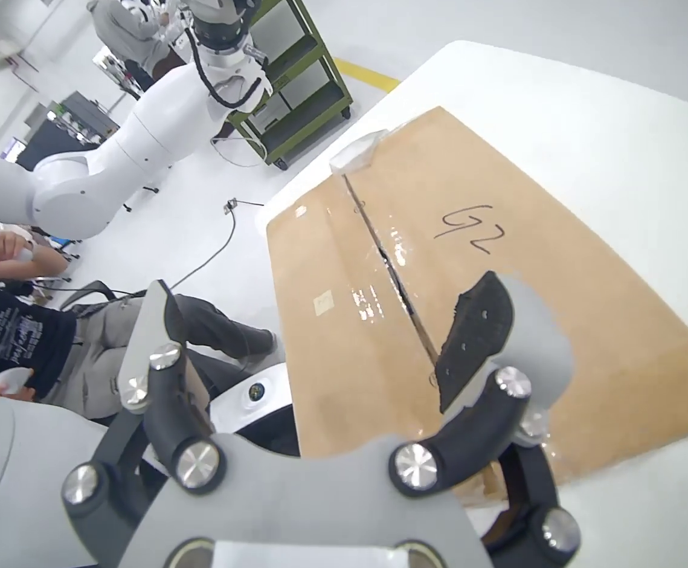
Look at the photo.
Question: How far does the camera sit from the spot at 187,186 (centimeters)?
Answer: 242.8 cm, roughly.

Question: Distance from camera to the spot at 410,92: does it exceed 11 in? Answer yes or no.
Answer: Yes.

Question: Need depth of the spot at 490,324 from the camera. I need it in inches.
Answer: About 3.2 in.

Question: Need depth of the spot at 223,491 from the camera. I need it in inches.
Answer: Approximately 2.2 in.

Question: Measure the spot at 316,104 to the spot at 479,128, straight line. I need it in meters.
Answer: Estimated: 1.470 m.

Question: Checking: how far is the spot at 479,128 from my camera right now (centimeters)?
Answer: Looks like 45.6 cm.

